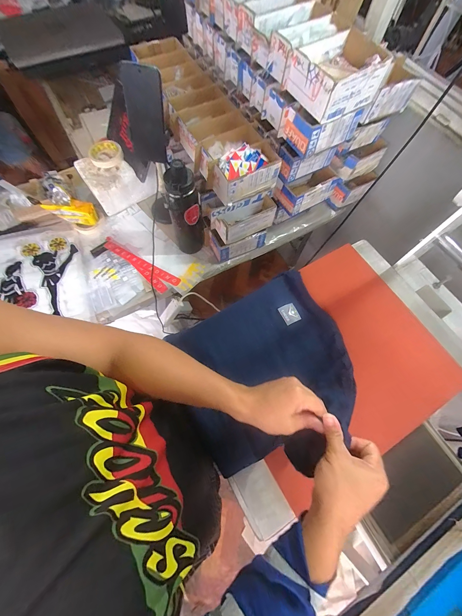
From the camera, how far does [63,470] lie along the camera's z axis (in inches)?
7.31

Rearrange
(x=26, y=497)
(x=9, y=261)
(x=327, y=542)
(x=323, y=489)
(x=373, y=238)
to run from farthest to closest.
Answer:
(x=373, y=238) → (x=9, y=261) → (x=323, y=489) → (x=327, y=542) → (x=26, y=497)

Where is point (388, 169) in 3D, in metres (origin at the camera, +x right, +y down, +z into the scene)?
(0.469, -0.412, 0.738)

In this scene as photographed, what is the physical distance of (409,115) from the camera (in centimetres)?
69.2

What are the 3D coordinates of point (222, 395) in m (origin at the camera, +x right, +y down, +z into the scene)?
(-0.012, 0.126, 0.357)

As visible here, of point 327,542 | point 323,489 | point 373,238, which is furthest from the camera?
point 373,238

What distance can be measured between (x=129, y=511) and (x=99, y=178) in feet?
2.710

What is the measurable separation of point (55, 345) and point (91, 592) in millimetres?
197

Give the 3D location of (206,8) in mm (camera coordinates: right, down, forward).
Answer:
(-66, -797, 662)

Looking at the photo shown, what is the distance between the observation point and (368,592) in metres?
0.413

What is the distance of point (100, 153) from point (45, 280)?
0.431m

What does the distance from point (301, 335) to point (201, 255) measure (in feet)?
1.371

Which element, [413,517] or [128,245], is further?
[128,245]

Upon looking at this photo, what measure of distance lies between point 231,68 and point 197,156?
0.278 metres

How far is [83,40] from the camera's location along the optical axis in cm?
118.0

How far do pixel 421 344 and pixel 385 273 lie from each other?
201 mm

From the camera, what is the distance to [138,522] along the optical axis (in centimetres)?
22.5

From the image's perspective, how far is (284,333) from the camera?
1.786 feet

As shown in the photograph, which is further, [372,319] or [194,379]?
[372,319]

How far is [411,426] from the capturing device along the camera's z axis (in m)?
0.486

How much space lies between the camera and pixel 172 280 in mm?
747

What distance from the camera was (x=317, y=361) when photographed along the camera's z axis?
50.5 cm

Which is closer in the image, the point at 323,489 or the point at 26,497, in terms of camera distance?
the point at 26,497
